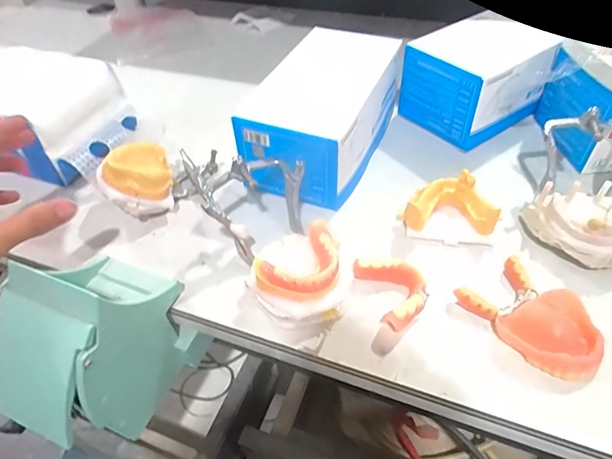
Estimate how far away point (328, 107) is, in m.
0.39
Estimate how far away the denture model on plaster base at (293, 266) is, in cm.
33.0
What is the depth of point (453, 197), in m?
0.35
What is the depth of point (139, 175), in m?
0.37
